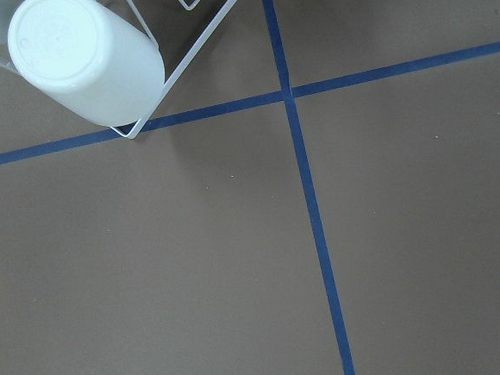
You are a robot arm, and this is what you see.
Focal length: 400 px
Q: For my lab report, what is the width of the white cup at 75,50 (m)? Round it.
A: 0.06m.
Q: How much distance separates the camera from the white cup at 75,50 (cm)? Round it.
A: 22cm.
